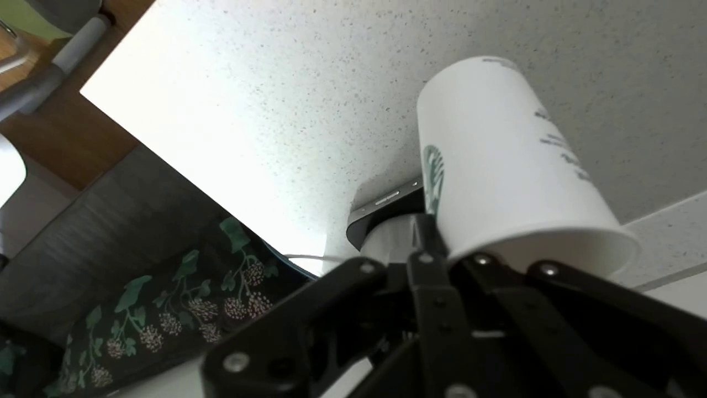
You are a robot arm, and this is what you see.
Ranking the surface at <63, 216> and the surface at <651, 178> by distance from the camera, which comes out farther?
Answer:
Between the surface at <63, 216> and the surface at <651, 178>, the one lying at greater depth is the surface at <63, 216>.
the camera and the surface at <76, 344> less than 30 inches apart? Yes or no?
Answer:
No.
Is the surface at <263, 152> more than 51 inches from where the picture was taken? Yes or no?
Answer:
No.
which is deeper the surface at <299, 216> or the surface at <9, 139>
Answer:
For the surface at <299, 216> versus the surface at <9, 139>, the deeper object is the surface at <9, 139>.
